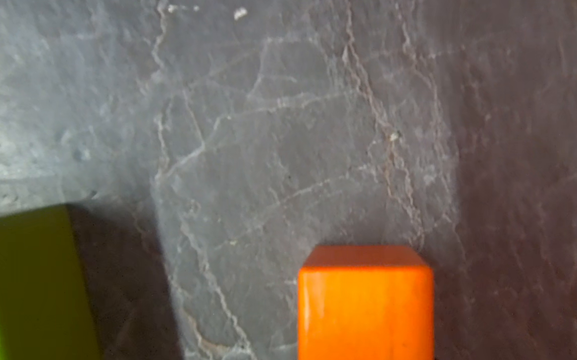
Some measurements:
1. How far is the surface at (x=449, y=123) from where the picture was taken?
around 4.0 inches
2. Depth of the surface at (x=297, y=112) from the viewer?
around 4.0 inches
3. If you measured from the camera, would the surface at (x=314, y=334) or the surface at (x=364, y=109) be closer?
the surface at (x=314, y=334)
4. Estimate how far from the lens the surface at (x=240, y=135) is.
around 4.0 inches
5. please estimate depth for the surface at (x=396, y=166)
around 4.0 inches
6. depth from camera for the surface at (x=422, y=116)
around 4.0 inches
